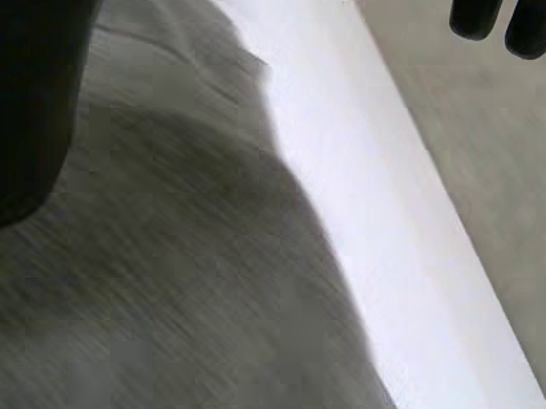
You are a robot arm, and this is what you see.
How much is the distance from the spot at (484, 189) to the spot at (421, 340)?
A) 462 mm B) 241 mm C) 884 mm
B
depth from camera for the spot at (355, 73)
A) 570 mm B) 831 mm
A
The spot at (444, 90) vs the spot at (331, 108): is the first one nearer the camera?
A) Yes B) No
B
Judge whether the spot at (484, 189) lies more than 400 mm away from the camera.
A) No B) Yes
B
What's the z-distance of the spot at (544, 355) from the camera?
A) 525 mm B) 916 mm
A
please estimate depth for the spot at (421, 340)
A) 192 mm B) 411 mm
B
